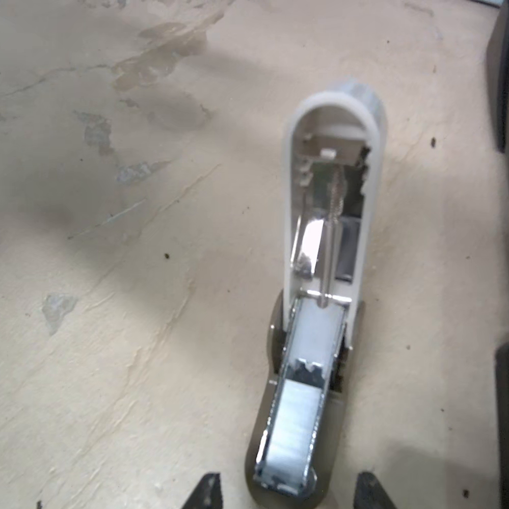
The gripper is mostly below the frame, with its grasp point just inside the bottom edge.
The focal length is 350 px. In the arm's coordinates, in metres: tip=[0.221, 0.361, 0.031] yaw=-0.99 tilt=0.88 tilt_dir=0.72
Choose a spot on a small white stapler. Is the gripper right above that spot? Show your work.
Small white stapler: pixel (328, 222)
Spot straight below the gripper: (285, 496)
Offset right in the picture ≈ 0.016 m
Offset up in the picture ≈ 0.063 m
Picture right, in the arm's axes = (cos(yaw), sin(yaw)) = (cos(-0.99), sin(-0.99)) = (0.549, -0.836)
Picture up, in the arm's axes = (-sin(yaw), cos(yaw)) = (0.836, 0.549)
Move = offset right * picture right + offset up * picture up = 0.016 * (0.549, -0.836) + 0.063 * (0.836, 0.549) = (0.061, 0.021) m
Goal = tip + move = (0.221, 0.361) + (0.061, 0.021) = (0.282, 0.382) m
Length of the move = sqrt(0.061^2 + 0.021^2) = 0.065 m
Lined up (within 0.02 m)? 0.065 >= 0.02, so no
